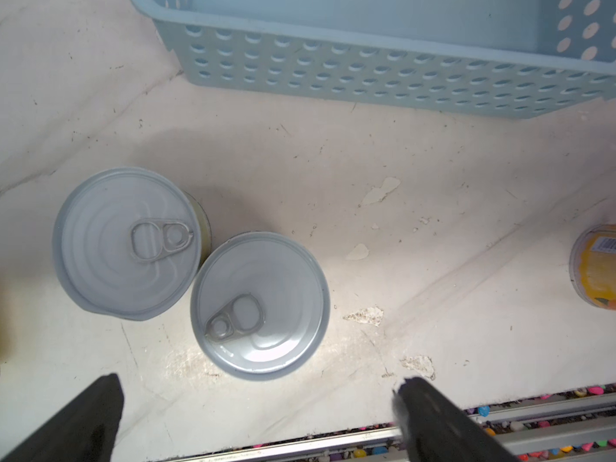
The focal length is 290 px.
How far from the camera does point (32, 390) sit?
0.18m

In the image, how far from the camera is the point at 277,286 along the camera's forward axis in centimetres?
15.8

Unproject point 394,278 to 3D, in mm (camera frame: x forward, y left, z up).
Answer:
(239, -64, -34)

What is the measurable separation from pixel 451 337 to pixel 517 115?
167 millimetres

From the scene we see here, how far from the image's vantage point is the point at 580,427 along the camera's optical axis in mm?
286

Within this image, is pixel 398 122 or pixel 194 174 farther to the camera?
pixel 398 122

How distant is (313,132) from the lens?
8.74 inches

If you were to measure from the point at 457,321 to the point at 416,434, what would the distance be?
179 millimetres

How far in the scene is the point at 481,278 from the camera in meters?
0.26

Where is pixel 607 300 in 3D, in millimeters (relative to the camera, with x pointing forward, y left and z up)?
(258, -222, -49)

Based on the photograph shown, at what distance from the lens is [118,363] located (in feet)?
0.63

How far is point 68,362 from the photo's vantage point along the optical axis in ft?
0.60

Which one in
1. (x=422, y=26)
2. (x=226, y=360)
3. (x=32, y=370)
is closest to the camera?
(x=226, y=360)

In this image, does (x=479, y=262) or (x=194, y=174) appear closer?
(x=194, y=174)

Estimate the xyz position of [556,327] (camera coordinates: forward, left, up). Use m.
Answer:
(0.273, -0.198, -0.073)

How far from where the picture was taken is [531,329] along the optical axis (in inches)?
10.53

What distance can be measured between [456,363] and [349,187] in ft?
0.51

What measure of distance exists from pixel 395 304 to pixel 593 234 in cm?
16.9

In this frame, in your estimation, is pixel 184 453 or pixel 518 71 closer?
pixel 518 71

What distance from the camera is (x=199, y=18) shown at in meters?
0.12

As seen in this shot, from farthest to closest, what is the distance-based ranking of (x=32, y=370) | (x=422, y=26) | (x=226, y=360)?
1. (x=422, y=26)
2. (x=32, y=370)
3. (x=226, y=360)

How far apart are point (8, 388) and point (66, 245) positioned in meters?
0.14

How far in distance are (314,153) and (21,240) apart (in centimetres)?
21.6
